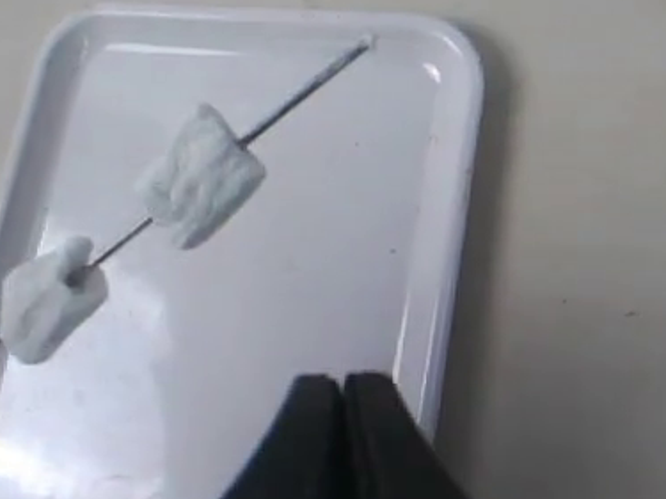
[request] What left/right and up/down correction puts the metal skewer at 363,45 dead ahead of the jaws (cm)?
[reply] 1.0 cm right and 1.1 cm up, then it's aligned.
[request] What left/right and up/down correction puts the tray at 87,459 dead ahead of the jaws (cm)?
[reply] 9.5 cm left and 13.4 cm down, then it's aligned.
[request] How far forward of the tool tip is the tray at 87,459, along the tool axis (cm)?
[reply] Roughly 17.7 cm.
[request] how far away is the metal skewer at 363,45 from the camera in this shot
Give it in cm.
[reply] Looks like 34.1 cm.
